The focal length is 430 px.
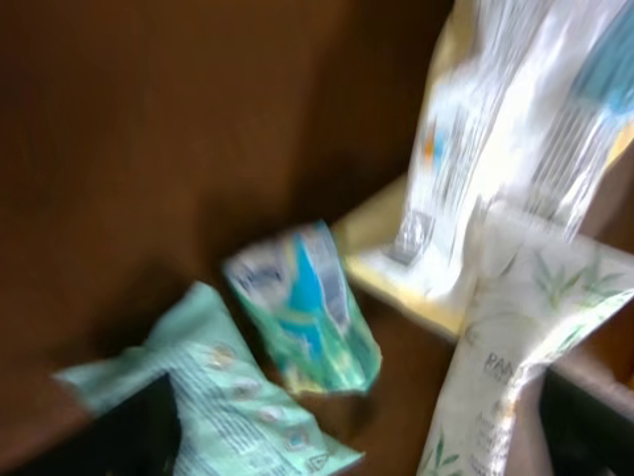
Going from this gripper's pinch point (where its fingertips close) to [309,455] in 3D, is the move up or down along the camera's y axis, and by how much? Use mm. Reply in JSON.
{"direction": "down", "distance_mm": 71}

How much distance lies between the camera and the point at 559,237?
0.189 metres

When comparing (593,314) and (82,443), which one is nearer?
(82,443)

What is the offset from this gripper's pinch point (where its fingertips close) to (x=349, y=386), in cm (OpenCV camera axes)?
(0.6, 3.6, 10.5)

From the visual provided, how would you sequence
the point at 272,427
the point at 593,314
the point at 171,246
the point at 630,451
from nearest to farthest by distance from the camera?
the point at 630,451 < the point at 593,314 < the point at 272,427 < the point at 171,246

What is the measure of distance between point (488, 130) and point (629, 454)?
162 mm

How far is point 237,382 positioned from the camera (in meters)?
0.200

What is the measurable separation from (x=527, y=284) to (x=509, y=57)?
10.3 centimetres

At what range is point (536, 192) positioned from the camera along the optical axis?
205mm

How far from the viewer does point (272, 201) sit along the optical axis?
9.04 inches

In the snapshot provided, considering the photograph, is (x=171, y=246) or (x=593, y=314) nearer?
(x=593, y=314)

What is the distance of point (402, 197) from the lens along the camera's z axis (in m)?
0.185

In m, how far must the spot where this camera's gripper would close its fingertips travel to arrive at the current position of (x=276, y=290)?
0.105

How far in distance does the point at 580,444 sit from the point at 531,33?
0.180 m

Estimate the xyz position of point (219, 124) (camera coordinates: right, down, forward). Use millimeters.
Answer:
(-49, -58, 226)

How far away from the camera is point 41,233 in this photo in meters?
0.225

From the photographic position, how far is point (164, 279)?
230 millimetres

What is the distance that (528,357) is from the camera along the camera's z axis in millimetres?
177

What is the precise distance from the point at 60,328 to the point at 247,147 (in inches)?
5.18

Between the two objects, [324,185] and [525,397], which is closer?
[525,397]

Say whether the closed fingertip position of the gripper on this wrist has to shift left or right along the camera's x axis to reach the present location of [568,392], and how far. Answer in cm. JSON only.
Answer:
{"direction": "right", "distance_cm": 3.7}

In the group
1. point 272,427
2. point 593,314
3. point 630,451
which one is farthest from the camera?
point 272,427

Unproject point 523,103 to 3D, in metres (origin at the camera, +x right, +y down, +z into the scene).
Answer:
(0.098, -0.064, 0.194)

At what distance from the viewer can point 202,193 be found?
22.8 centimetres

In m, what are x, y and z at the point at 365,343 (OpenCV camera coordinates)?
(0.023, 0.048, 0.197)

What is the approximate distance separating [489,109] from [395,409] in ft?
0.552

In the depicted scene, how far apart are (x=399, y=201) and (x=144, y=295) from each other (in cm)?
13.9
